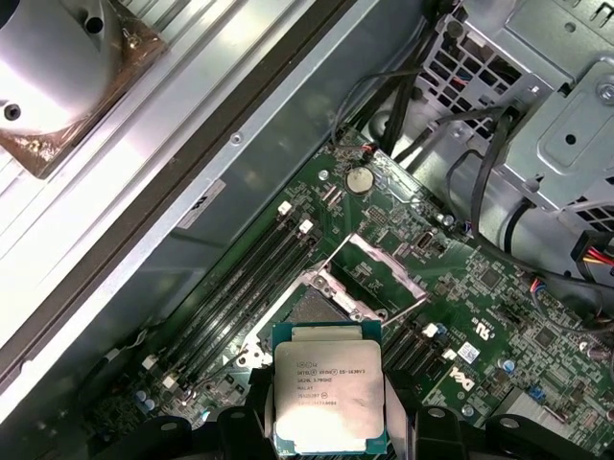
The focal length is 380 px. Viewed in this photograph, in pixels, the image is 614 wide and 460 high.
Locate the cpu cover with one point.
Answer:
[396,277]

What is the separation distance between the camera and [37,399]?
0.195m

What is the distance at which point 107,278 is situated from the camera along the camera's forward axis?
140 mm

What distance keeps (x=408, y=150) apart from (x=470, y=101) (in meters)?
0.058

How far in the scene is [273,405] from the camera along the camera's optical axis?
5.71 inches

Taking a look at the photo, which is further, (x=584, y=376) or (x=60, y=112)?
(x=60, y=112)

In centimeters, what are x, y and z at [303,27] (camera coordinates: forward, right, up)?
(14.6, -0.1, 8.1)

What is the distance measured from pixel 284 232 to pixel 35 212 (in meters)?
0.214

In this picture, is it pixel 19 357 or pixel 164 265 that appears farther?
pixel 164 265

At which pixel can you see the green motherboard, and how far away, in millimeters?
(500,287), 283 millimeters

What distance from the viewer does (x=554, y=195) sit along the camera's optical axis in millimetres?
206

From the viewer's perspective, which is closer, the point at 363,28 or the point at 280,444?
the point at 280,444

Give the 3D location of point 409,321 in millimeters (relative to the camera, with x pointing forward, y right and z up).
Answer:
(280, 76, -64)

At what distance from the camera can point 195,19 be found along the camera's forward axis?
321mm

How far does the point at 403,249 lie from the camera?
0.288 m

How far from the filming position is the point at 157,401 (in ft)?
0.925

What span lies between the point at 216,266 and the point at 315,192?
3.73 inches

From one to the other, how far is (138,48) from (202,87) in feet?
0.204

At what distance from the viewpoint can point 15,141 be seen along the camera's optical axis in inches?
12.30
